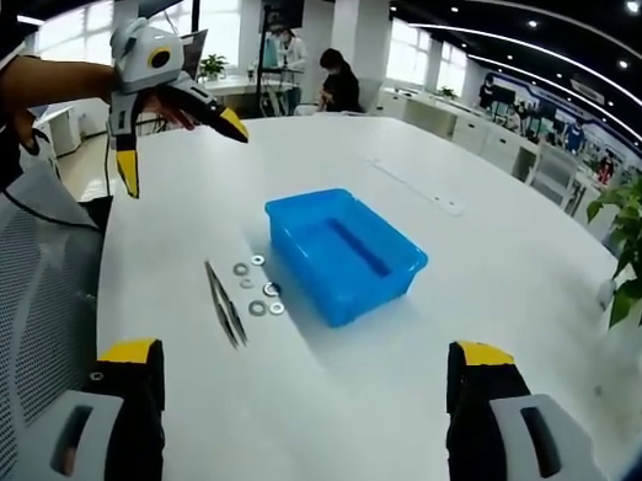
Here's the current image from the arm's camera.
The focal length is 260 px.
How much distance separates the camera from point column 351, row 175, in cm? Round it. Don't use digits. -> fifty-four centimetres
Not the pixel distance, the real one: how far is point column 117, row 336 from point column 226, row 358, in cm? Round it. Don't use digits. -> twelve centimetres
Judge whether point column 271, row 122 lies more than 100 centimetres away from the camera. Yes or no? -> no
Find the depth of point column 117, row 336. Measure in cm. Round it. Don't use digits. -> nineteen centimetres
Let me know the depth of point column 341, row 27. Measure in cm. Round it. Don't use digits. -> three hundred twenty-eight centimetres
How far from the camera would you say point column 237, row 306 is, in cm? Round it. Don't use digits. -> twenty-five centimetres
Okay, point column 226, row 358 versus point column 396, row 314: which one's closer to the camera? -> point column 226, row 358
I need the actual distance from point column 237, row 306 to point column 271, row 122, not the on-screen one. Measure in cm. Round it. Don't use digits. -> seventy-seven centimetres
